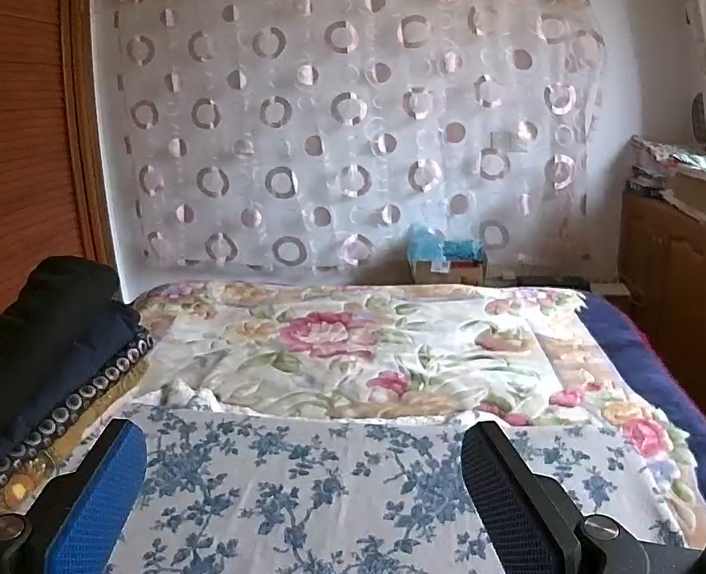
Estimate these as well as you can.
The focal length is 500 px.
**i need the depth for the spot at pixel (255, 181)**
2.11 m

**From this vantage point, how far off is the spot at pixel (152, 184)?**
2.12 m

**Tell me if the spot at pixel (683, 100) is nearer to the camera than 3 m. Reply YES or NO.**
YES

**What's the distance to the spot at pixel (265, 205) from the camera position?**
2.14 m

